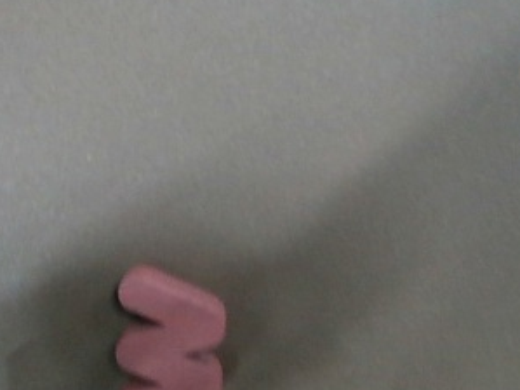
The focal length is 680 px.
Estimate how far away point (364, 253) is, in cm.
15.3
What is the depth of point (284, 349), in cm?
15.7
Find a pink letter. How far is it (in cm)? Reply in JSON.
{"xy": [171, 347], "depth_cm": 14.9}
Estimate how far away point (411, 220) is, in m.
0.152
